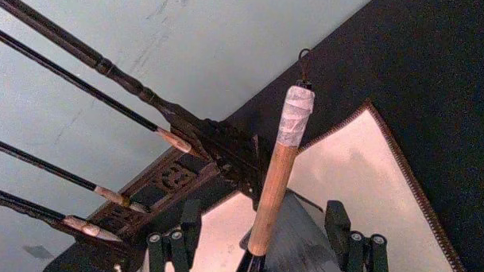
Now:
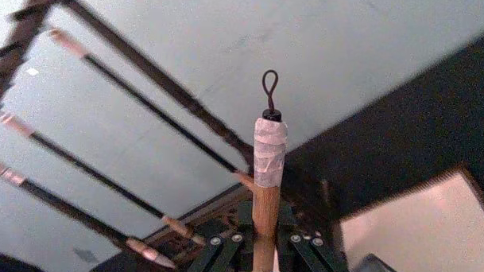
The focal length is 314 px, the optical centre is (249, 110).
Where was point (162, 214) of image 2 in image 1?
[94, 186]
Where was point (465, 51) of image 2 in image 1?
[375, 0]
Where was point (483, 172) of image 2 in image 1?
[386, 105]
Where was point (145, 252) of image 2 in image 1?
[85, 229]
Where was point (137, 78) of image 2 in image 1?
[59, 54]
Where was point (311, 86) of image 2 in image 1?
[239, 47]
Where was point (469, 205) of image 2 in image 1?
[374, 136]
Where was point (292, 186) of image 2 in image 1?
[217, 140]
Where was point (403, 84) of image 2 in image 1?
[324, 38]
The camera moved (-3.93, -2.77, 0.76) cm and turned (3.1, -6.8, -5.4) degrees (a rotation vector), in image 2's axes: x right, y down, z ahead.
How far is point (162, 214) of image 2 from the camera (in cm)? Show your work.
Match in image 1: (94, 186)
Lens distortion: small
Without the rotation = (94, 186) rotated by (-3.1, 6.8, 5.4) degrees = (129, 187)
Shift in x = 129 − 162 = -33 px
Pixels from centre = 129 − 249 = -120 px
Depth = (focal length × move right − pixels from centre × move ahead) / shift = (314 × (-3.93) − (-120) × 0.76) / (-33) = (-1234.02 − (-91.2)) / (-33) = -1142.82 / (-33) = 34.6 cm
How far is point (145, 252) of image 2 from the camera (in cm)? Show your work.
Match in image 1: (85, 229)
Lens distortion: small
Without the rotation = (85, 229) rotated by (-3.1, 6.8, 5.4) degrees = (116, 228)
Shift in x = 116 − 145 = -29 px
Pixels from centre = 116 − 249 = -133 px
Depth = (focal length × move right − pixels from centre × move ahead) / shift = (314 × (-3.93) − (-133) × 0.76) / (-29) = (-1234.02 − (-101.08)) / (-29) = -1132.94 / (-29) = 39.1 cm
